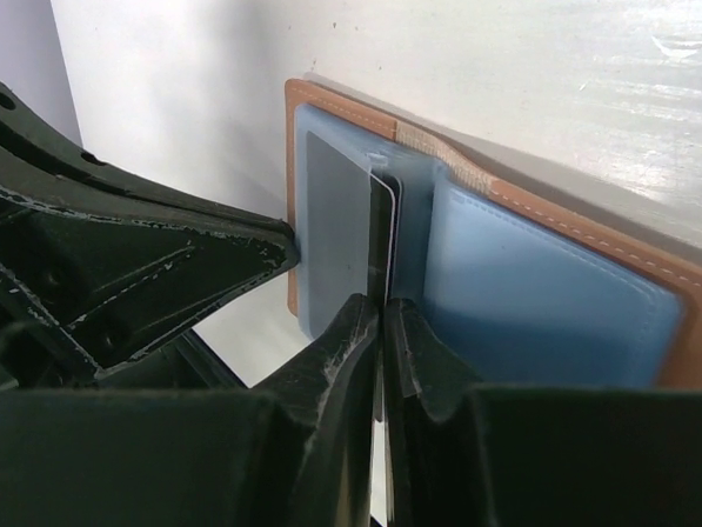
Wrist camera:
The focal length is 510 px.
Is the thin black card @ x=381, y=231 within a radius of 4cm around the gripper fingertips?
yes
